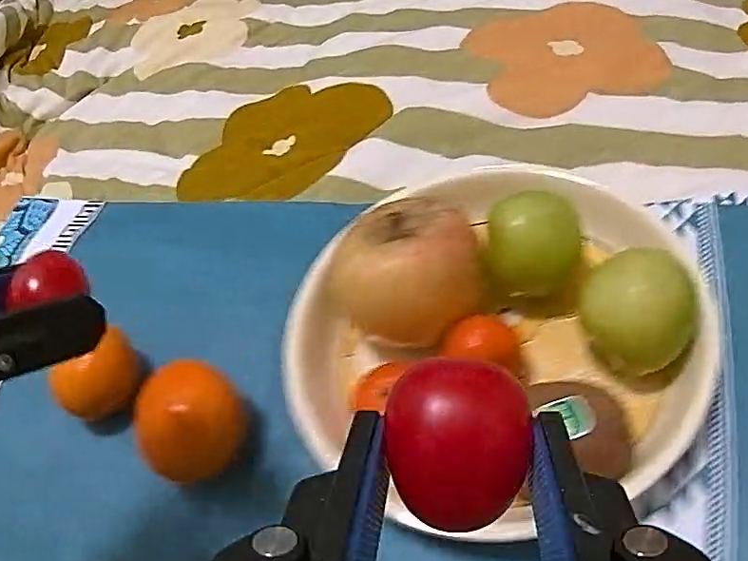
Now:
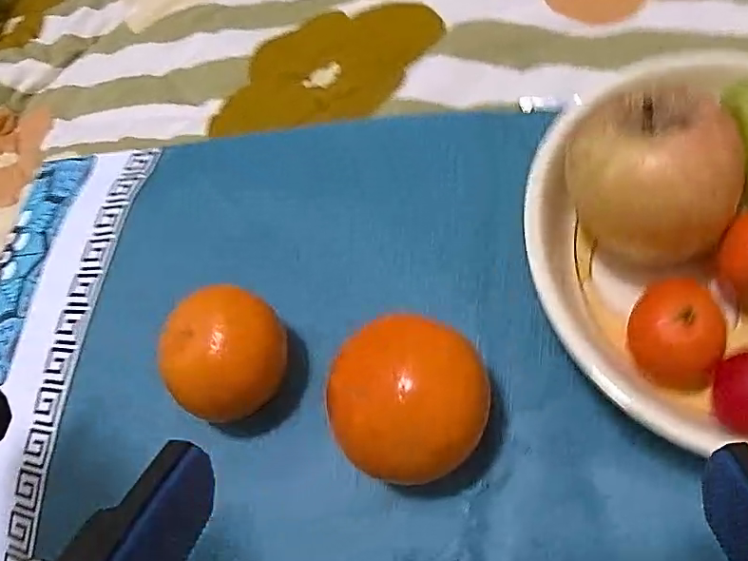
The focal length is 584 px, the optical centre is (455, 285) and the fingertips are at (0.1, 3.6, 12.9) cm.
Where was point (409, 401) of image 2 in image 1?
[175, 421]
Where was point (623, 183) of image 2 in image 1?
[357, 281]
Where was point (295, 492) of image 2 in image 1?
[120, 480]
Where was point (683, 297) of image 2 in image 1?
[392, 378]
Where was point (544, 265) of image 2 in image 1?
[299, 341]
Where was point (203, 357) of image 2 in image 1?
[73, 371]
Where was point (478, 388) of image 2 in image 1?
[231, 424]
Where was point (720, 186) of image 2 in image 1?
[436, 290]
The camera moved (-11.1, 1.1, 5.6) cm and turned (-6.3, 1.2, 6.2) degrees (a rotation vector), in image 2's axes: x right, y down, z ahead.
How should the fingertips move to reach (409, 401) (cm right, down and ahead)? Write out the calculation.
In image 1: (175, 421)
Lens distortion: too large to triangulate
Depth ≈ 18.5 cm
Right of the camera = (x - centre x) * depth / focal length = (409 - 455) * 18.5 / 584 = -1.5 cm
Down from the camera = (y - centre y) * depth / focal length = (401 - 285) * 18.5 / 584 = 3.7 cm
Offset = (right, down, depth) - fingertips = (-1.5, 3.7, 18.5) - (0.1, 3.6, 12.9) = (-1.6, 0.1, 5.6) cm
Is that point where the fingertips would close? no
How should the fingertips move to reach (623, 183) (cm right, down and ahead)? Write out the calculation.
In image 1: (357, 281)
Lens distortion: small
With the camera's turn undone = (357, 281) rotated by (6.3, -1.2, -6.2) degrees = (340, 228)
Disparity in x = 340 - 623 = -283 px
Pixels from centre = 340 - 455 = -115 px
Depth = (focal length * move right - pixels from centre * move ahead) / disparity = (584 * (-11.1) - (-115) * 5.6) / (-283) = (-6482.4 - (-644)) / (-283) = -5838.4 / (-283) = 20.6 cm
Right of the camera ≈ 6.2 cm
Down from the camera ≈ -3.8 cm
Offset = (right, down, depth) - fingertips = (6.2, -3.8, 20.6) - (0.1, 3.6, 12.9) = (6.1, -7.4, 7.7) cm
Is that point where the fingertips would close? no
